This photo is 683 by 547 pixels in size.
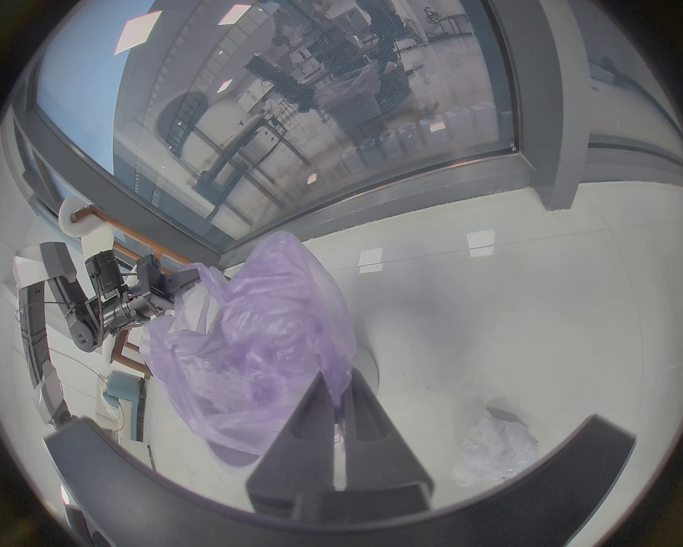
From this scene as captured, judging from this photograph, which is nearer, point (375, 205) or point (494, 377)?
point (494, 377)

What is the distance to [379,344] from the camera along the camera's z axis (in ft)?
1.124

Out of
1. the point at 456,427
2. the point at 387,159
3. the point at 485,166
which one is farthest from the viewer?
the point at 387,159

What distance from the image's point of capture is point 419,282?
13.74 inches

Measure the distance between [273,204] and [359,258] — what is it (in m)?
0.447

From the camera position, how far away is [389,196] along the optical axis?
1.479ft

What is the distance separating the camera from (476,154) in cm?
30.7

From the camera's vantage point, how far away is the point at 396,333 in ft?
1.096

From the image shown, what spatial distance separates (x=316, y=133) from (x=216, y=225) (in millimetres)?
733

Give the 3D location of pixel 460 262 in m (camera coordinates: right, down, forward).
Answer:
(0.232, -0.024, 0.316)

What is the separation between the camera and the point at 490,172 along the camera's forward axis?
30.7cm

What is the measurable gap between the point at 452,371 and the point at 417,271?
19.7 centimetres

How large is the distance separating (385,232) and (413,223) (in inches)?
2.87

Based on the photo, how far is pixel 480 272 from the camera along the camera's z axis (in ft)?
0.948

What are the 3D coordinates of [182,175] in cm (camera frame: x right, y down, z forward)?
(-61.9, -39.0, 52.6)

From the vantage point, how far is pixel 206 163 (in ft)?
1.586

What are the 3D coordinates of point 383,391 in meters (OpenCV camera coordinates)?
(0.078, 0.210, 0.296)

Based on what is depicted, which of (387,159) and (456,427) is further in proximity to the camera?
(387,159)

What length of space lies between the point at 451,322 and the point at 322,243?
1.359 ft

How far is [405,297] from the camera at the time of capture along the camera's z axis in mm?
353

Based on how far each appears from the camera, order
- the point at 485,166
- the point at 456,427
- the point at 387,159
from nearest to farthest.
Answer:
the point at 456,427 → the point at 485,166 → the point at 387,159

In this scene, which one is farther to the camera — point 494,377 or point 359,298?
point 359,298

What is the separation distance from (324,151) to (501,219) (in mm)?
464
